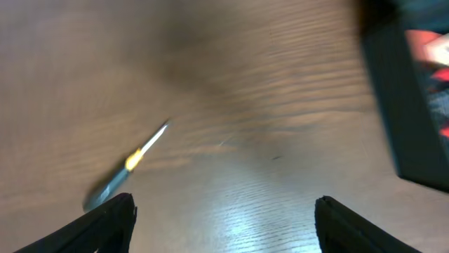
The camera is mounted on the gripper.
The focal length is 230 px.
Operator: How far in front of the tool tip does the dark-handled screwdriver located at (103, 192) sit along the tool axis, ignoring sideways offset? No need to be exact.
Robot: 6 inches
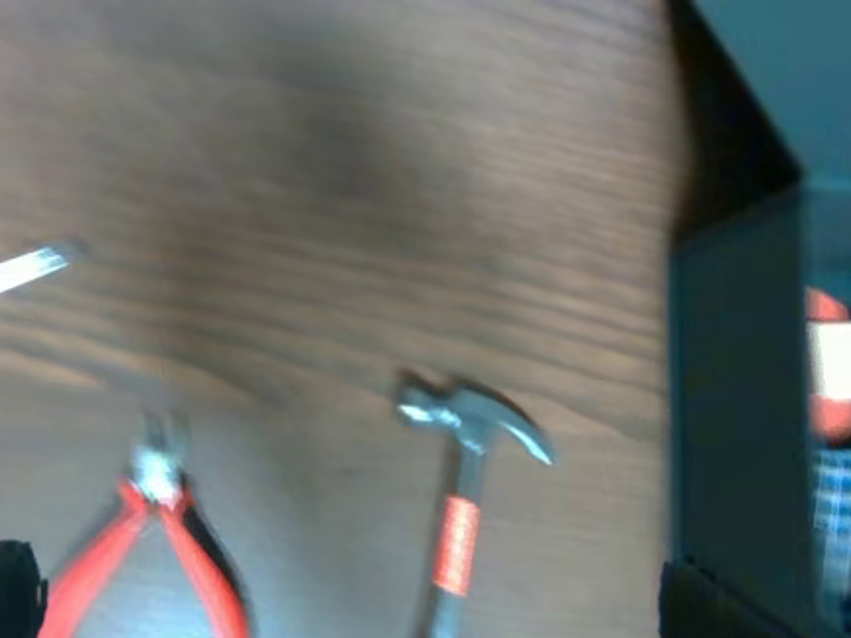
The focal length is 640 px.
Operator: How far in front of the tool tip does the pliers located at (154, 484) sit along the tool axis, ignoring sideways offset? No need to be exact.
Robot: 5 inches
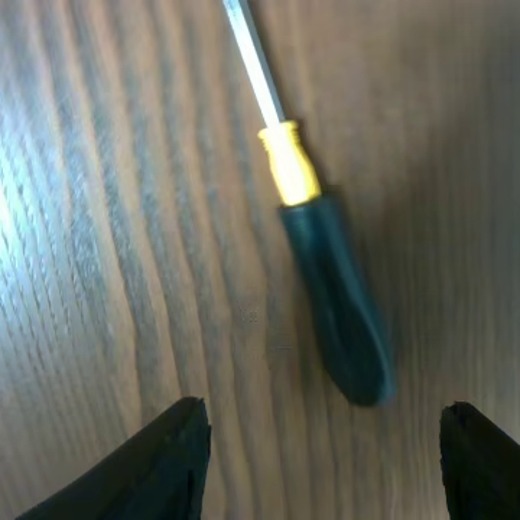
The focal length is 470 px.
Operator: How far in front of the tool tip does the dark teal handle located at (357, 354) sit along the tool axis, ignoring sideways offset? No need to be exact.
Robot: 3 inches
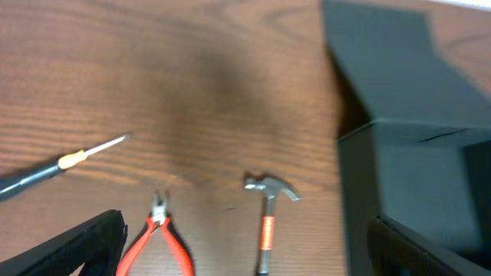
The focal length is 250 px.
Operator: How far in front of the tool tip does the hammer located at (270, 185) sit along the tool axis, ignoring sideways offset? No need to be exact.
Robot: 7 inches
